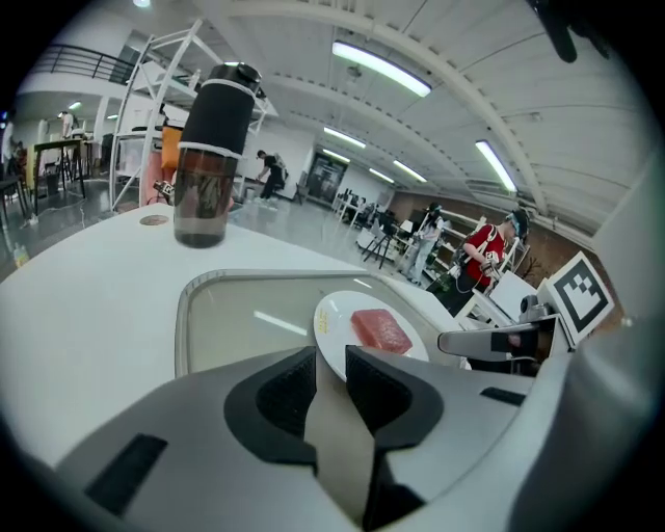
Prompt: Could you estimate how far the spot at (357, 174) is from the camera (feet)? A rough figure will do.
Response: 16 feet

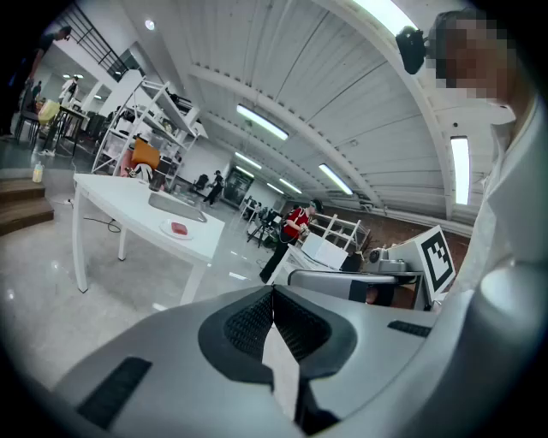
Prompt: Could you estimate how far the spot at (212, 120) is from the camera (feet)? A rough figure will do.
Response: 11 feet

